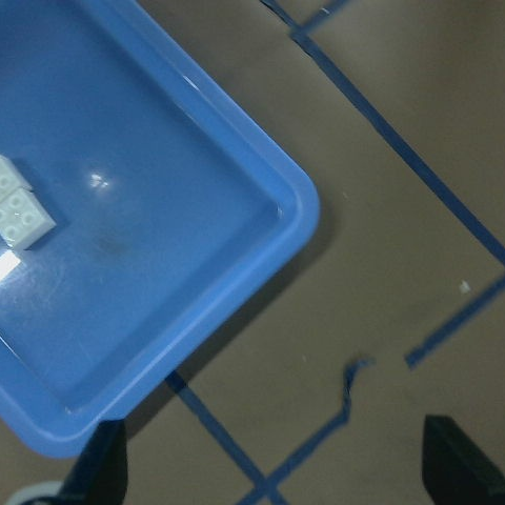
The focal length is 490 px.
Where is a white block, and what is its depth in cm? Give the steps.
Pixel: (19, 218)
Endpoints: (4, 199), (36, 239)
Size in the image = sqrt((36 - 4)**2 + (239 - 199)**2) = 51 px
Real size ~ 3.6 cm
Distance = focal length * real size / size in the image = 490 * 3.6 / 51 = 34.6 cm
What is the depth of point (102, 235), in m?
0.368
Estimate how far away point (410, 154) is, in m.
0.360
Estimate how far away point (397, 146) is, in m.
0.361
